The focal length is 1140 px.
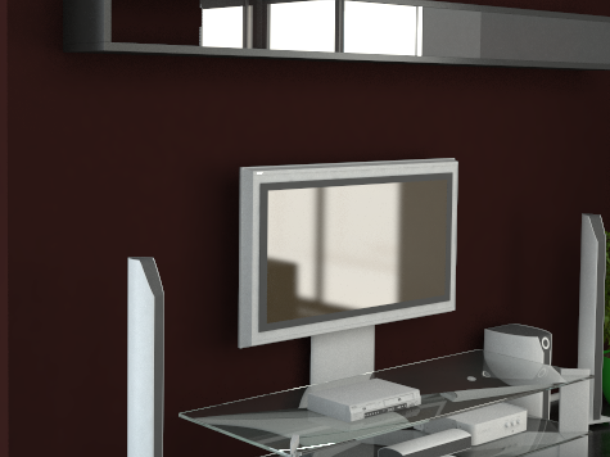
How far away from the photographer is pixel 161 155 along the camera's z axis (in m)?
4.88

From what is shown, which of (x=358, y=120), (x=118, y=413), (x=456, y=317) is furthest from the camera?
(x=456, y=317)

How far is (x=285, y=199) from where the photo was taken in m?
5.13

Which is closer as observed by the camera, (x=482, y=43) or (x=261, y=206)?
(x=261, y=206)

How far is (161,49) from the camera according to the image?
4.46 meters

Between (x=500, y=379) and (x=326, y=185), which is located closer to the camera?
(x=326, y=185)

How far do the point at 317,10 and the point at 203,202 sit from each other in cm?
99

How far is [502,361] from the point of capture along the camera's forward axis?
6.10 m

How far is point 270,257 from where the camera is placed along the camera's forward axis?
5105 mm

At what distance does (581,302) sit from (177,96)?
2.80 m

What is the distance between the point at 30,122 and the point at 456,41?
226 cm

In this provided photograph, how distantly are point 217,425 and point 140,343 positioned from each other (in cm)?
58

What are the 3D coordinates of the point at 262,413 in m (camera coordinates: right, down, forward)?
(-0.19, 0.81, 5.02)

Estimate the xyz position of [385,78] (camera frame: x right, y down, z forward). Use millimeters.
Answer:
(411, -762, 5780)

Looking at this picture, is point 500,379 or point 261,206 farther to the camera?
point 500,379

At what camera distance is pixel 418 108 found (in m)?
5.96

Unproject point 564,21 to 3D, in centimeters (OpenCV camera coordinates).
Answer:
(142, -114, 625)

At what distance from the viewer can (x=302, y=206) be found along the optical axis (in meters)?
5.21

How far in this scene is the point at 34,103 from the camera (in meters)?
4.44

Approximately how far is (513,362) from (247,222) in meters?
1.85

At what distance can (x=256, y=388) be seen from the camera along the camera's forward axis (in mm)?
5385

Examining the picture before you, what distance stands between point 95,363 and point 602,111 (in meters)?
3.81

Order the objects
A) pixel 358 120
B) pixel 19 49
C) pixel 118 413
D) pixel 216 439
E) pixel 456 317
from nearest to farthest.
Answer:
1. pixel 19 49
2. pixel 118 413
3. pixel 216 439
4. pixel 358 120
5. pixel 456 317
